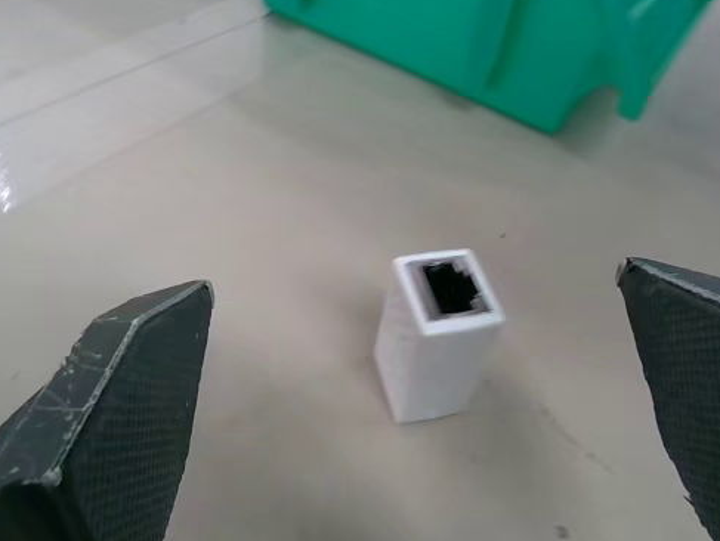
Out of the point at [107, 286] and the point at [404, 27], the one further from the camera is the point at [404, 27].
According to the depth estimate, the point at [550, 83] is 19.2 cm from the camera.
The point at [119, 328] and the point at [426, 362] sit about 5.7 cm from each other.
